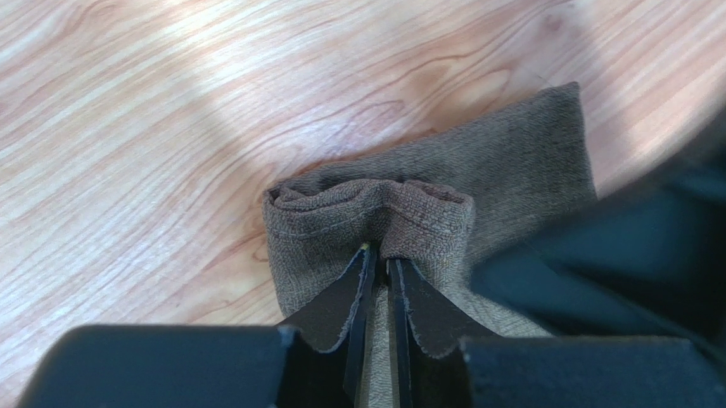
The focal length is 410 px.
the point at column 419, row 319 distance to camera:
8.1 cm.
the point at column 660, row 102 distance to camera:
20.3 cm.
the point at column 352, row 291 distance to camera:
9.8 cm.
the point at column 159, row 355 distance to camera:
3.2 cm.
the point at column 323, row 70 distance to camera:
15.2 cm.
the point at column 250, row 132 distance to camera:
14.9 cm.
